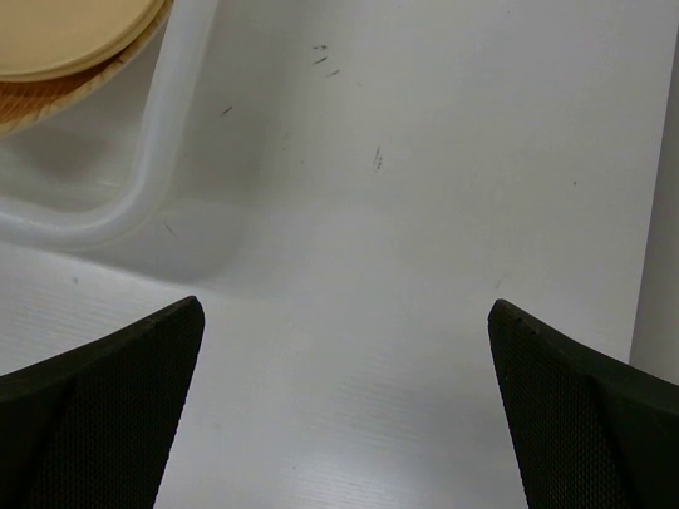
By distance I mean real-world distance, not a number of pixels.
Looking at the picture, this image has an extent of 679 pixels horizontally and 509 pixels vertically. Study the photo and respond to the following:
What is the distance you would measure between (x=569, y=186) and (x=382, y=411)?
0.231 meters

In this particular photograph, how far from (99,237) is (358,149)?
0.204m

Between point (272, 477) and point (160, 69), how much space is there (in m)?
0.273

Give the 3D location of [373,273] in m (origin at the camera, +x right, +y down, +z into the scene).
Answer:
(0.026, 0.014, 0.369)

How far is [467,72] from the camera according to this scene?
0.389 metres

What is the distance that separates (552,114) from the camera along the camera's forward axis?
1.286 feet

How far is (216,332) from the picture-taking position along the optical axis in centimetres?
35.6

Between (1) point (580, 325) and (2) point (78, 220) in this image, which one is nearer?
(2) point (78, 220)

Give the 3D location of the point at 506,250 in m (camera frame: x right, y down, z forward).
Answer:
(0.130, -0.003, 0.379)

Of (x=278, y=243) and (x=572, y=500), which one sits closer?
(x=572, y=500)

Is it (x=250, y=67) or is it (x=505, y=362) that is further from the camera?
(x=250, y=67)

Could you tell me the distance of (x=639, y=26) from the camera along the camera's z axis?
406mm

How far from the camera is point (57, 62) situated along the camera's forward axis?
0.303m

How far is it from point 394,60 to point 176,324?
319 millimetres

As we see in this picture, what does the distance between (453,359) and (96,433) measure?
1.009 ft

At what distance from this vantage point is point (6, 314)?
34.3 cm

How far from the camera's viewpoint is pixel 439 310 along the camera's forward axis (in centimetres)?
37.0

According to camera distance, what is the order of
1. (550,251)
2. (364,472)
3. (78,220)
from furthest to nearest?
(550,251) > (364,472) > (78,220)

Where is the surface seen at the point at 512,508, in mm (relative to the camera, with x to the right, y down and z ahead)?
(130, 190, 363)

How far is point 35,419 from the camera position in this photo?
77 mm

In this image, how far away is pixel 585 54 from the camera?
0.400 m

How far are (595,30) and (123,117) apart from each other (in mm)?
387

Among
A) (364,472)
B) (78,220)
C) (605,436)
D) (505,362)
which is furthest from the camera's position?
(364,472)
